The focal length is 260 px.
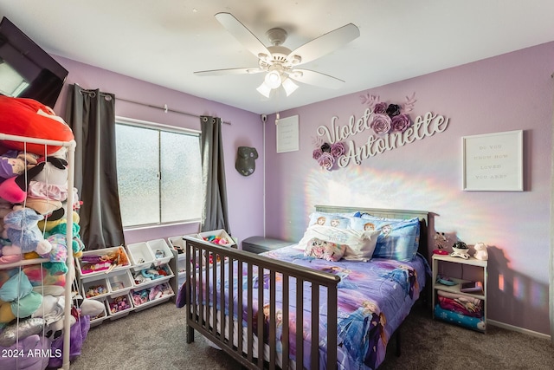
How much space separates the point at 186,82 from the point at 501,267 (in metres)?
3.57

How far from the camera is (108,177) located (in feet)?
8.33

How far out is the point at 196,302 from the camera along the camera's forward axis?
2004 mm

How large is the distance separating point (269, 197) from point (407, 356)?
2.66 meters

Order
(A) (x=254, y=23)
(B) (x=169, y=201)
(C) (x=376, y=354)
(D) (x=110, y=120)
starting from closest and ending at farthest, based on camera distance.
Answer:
(C) (x=376, y=354)
(A) (x=254, y=23)
(D) (x=110, y=120)
(B) (x=169, y=201)

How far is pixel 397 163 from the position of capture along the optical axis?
112 inches

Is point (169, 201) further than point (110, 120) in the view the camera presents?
Yes

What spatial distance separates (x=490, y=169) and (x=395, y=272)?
1307mm

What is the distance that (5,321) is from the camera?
1526 millimetres

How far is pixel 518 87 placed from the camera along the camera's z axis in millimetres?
2184

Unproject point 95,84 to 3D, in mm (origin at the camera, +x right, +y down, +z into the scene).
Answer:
(-1738, -963, 2459)

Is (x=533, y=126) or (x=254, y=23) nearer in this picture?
(x=254, y=23)

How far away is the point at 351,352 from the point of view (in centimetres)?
125

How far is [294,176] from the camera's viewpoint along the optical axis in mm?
3748

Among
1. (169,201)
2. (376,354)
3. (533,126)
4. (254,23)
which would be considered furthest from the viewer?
(169,201)

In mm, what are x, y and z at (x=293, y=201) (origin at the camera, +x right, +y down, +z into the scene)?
(248, 241, 3764)

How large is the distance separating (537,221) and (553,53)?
1.35 metres

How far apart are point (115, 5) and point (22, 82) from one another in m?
0.96

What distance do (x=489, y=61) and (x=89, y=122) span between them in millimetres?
3707

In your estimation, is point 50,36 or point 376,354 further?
point 50,36

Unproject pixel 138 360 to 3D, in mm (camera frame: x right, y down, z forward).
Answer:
(-996, 1261, 1851)

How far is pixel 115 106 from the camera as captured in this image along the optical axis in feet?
8.52

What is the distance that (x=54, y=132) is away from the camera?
172 centimetres
